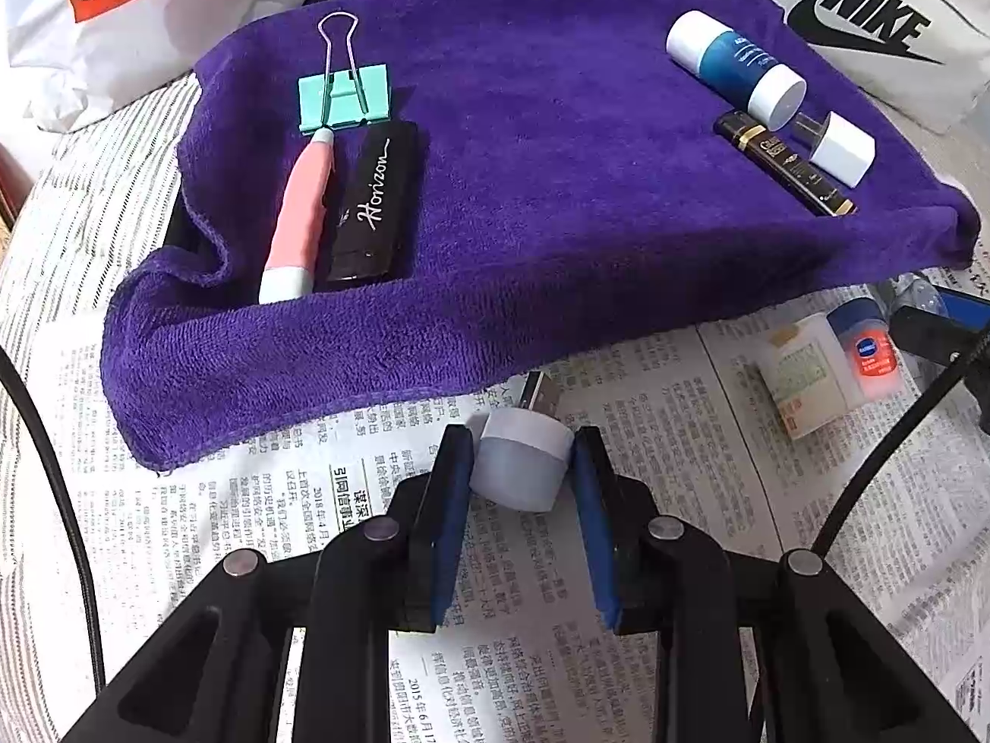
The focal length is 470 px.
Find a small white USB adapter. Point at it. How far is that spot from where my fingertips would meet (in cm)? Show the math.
Where the fingertips would meet: pixel (519, 443), depth ≈ 13.1 cm
Small white USB adapter: pixel (521, 463), depth ≈ 10.7 cm
Ahead = object depth - fingertip depth = 10.7 - 13.1 = -2.4 cm
Right of the fingertips ≈ 0.0 cm
Down from the fingertips ≈ -0.1 cm
Straight-line distance = sqrt(ahead^2 + right^2 + down^2) = sqrt((-2.4)^2 + 0.0^2 + (-0.1)^2) = 2.4 cm
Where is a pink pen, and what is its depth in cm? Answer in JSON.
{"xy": [299, 219], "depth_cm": 14.4}
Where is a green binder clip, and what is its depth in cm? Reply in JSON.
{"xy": [345, 97], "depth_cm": 17.8}
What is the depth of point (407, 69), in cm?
21.0
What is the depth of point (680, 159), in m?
0.186
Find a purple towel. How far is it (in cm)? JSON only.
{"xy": [566, 159], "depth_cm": 18.0}
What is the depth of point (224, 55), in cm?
17.3
